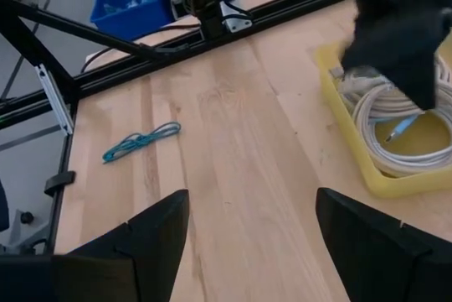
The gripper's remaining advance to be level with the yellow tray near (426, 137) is 261 mm.
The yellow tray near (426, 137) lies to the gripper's right.
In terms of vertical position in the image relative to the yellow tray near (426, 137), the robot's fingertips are further down.
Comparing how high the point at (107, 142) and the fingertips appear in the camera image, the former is higher.
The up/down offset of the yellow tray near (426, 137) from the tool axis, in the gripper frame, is 54 mm down.
